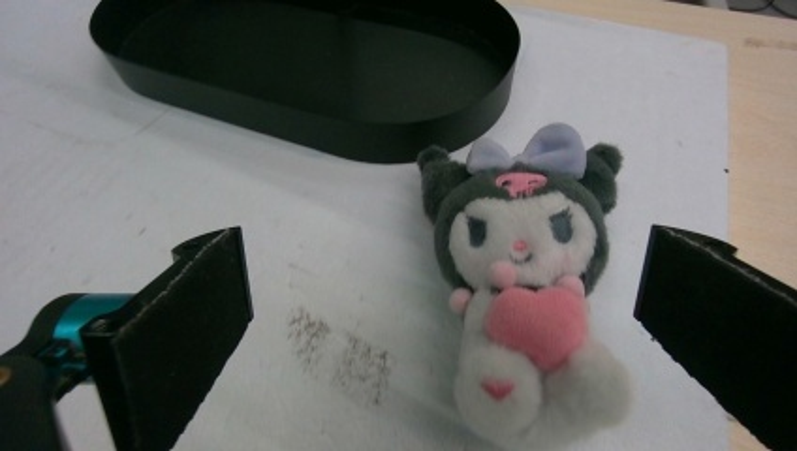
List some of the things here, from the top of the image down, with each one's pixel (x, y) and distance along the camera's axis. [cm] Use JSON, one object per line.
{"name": "black oval tray", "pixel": [376, 81], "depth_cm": 27.0}
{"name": "plush toy", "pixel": [523, 243], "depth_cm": 13.9}

